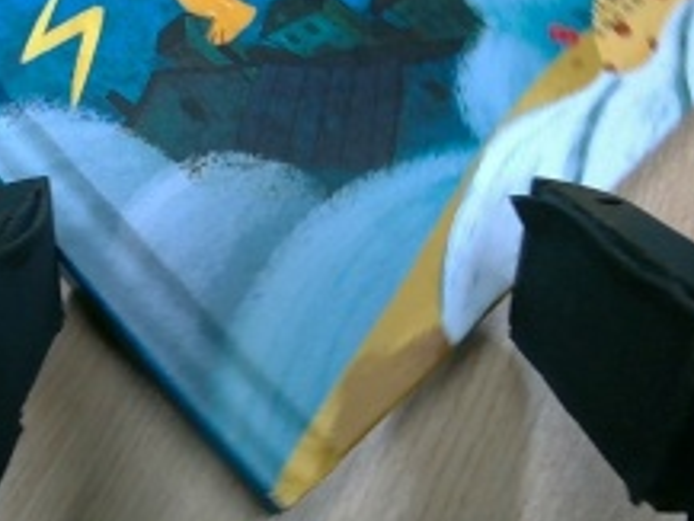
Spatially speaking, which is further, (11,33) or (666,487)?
(11,33)

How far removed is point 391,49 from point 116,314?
6.3 cm

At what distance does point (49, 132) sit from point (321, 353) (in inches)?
2.08

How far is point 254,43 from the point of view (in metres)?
0.114

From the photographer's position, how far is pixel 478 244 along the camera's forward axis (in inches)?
4.19

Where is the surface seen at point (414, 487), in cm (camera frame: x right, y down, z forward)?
(0.9, 3.2, 10.2)

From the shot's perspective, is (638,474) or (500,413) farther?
(500,413)

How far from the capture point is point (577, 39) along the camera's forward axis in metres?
0.129

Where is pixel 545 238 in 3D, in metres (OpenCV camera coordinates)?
(0.025, -0.003, 0.094)

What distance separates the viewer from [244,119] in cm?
10.7

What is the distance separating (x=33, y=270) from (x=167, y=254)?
0.069ft

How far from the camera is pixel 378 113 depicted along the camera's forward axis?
0.112 metres

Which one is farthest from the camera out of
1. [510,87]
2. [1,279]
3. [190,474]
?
[510,87]

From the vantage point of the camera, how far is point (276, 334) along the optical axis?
95mm

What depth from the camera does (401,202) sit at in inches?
4.20

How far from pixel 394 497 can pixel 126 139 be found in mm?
66

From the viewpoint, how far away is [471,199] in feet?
0.359

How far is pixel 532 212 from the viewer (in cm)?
9.7

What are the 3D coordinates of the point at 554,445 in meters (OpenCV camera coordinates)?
(0.030, 0.028, 0.109)

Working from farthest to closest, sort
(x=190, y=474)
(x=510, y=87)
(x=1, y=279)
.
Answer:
(x=510, y=87), (x=190, y=474), (x=1, y=279)

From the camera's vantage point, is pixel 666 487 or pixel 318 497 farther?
pixel 318 497

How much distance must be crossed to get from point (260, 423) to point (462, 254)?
0.038 meters

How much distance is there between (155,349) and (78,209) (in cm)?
2.4
